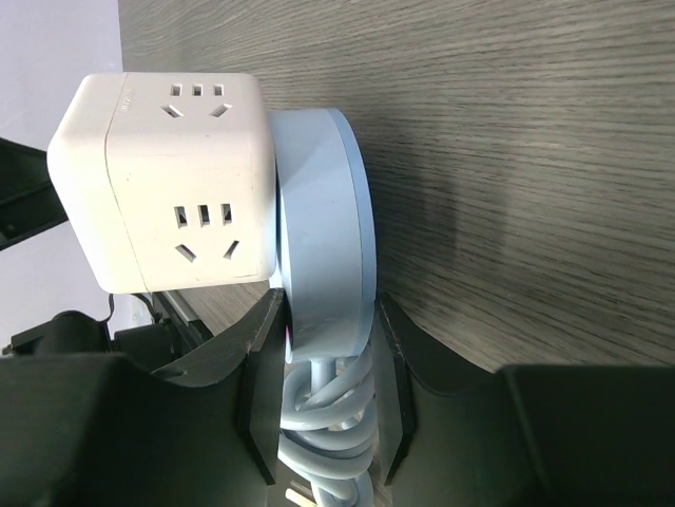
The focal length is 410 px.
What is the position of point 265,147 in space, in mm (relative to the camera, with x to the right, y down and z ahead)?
(-20, -29, 114)

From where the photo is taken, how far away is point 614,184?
106 mm

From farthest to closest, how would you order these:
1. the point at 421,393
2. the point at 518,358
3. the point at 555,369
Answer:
the point at 518,358, the point at 421,393, the point at 555,369

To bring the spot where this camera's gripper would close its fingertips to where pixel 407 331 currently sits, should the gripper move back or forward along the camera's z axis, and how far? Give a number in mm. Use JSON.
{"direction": "back", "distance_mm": 44}

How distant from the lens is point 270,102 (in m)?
0.25

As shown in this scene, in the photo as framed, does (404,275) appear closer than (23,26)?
Yes

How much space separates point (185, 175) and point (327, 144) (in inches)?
1.70

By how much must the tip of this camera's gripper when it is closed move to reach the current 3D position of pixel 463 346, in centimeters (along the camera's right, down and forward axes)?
(4.9, 1.7, 0.3)

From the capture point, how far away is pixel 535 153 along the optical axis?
0.401ft

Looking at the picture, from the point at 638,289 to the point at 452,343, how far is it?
6.6cm

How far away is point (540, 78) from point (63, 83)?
66.3 centimetres

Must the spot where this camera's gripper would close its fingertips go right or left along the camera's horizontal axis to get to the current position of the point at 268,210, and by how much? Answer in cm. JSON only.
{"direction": "left", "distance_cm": 1.8}

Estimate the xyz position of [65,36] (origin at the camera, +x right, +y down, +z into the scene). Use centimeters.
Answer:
(-37.4, -29.6, 55.9)

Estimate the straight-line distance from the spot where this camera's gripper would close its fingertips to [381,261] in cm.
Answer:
4.3

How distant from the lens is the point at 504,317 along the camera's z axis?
13.7cm

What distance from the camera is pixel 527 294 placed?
5.09 inches

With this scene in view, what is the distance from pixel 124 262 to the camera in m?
0.12

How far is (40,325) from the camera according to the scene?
16.09 inches

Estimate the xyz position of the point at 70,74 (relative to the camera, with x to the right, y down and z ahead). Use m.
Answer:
(-0.378, -0.250, 0.574)

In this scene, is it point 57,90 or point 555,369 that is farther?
point 57,90

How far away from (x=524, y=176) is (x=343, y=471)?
0.13 metres

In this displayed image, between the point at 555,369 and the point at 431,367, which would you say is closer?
the point at 555,369

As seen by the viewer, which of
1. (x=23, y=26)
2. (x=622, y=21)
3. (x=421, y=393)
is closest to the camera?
(x=421, y=393)

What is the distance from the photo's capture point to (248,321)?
110mm

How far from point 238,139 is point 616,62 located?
0.324 feet

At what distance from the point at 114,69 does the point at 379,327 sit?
656 millimetres

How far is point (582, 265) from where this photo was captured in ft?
0.38
